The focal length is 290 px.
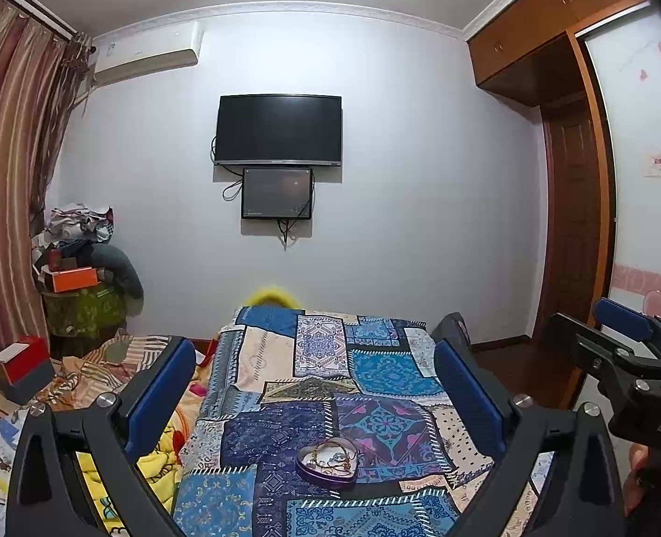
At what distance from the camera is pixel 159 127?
1.43m

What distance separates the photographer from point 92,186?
1.41 meters

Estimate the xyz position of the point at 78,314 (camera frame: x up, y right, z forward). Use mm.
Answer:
(-271, -1364, 1098)

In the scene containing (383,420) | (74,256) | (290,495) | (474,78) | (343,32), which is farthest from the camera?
(474,78)

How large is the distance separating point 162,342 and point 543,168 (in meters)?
2.82

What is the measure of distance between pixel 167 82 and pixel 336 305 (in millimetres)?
1869

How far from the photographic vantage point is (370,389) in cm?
70.8

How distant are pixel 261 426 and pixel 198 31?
215.8cm

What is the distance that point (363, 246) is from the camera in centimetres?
172.2

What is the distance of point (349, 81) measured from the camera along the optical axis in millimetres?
1536

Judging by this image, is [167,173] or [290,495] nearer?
[290,495]

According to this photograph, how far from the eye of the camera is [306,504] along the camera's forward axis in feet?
0.99

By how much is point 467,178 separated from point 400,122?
0.59m

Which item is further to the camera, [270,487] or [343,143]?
[343,143]

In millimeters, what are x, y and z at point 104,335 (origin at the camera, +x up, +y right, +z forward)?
(-406, -1293, 1244)

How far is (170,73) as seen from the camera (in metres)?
1.36

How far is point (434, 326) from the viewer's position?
1.89 metres

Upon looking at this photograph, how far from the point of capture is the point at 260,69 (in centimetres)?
145.0

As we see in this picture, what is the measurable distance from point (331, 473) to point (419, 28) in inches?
97.94

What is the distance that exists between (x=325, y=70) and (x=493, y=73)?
1.18m

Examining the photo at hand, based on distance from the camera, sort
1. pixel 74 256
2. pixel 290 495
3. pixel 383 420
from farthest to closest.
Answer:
pixel 74 256 → pixel 383 420 → pixel 290 495

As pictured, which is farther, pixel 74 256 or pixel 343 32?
pixel 343 32

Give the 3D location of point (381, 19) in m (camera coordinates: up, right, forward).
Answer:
(1.790, 0.402, 1.467)
